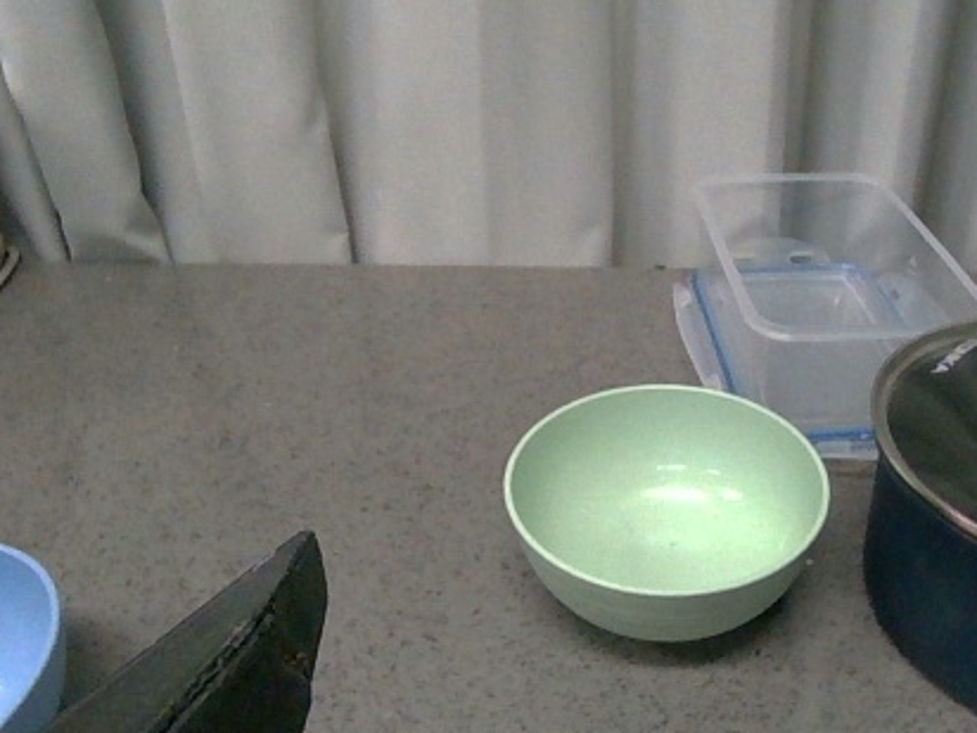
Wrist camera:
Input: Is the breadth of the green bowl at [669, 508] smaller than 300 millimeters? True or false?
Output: True.
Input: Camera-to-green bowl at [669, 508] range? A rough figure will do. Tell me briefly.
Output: Somewhere near 455 millimeters.
